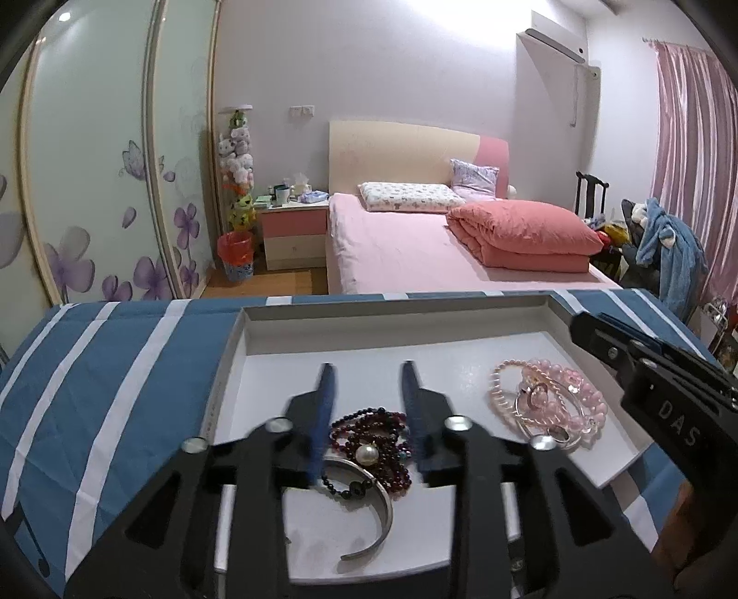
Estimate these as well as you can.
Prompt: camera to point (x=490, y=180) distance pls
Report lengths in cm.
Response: Roughly 198.8 cm from the viewpoint.

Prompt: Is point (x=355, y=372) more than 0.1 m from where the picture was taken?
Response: Yes

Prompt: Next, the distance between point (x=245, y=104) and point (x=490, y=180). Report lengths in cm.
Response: They're about 193.2 cm apart.

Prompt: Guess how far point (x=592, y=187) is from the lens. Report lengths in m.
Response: About 1.825 m from the camera.

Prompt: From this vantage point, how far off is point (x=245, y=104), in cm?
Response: 149.4 cm.

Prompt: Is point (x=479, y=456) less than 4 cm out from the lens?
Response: No

